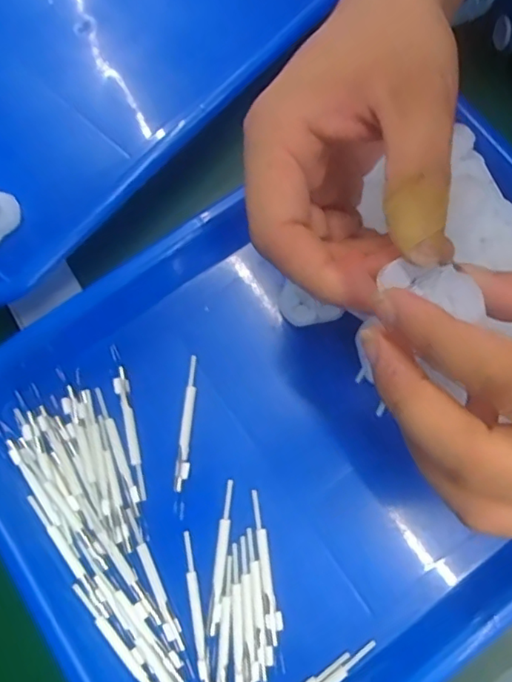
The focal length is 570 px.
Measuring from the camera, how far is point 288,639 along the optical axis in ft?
0.889

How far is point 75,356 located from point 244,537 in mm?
132

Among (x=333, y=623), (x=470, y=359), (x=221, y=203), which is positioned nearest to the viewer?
(x=470, y=359)

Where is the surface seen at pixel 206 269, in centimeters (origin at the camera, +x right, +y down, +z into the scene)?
(-2.7, -4.1, 32.7)

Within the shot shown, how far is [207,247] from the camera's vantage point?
319 mm

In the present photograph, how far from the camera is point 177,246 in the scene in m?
0.309

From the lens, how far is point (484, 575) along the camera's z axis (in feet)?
0.872

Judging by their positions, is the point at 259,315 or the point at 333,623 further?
the point at 259,315

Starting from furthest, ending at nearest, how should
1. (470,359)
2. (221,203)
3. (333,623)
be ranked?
(221,203) → (333,623) → (470,359)

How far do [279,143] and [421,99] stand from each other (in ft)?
0.169

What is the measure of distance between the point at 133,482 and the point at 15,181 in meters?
0.197

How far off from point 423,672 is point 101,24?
414mm

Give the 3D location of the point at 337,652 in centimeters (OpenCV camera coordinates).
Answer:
(4.0, 14.8, 27.0)

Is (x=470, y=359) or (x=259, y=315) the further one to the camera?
(x=259, y=315)

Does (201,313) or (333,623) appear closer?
(333,623)

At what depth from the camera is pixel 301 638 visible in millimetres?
271

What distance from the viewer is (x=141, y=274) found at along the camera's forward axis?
308 millimetres

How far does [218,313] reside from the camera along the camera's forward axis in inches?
12.67

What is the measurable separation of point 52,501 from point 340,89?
234 mm

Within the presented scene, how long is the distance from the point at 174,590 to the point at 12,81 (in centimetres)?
32.4

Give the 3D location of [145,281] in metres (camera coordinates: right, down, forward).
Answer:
(-0.058, -0.032, 0.311)

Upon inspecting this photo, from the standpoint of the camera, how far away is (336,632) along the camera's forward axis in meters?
0.272

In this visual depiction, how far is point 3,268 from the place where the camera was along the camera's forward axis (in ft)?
1.111
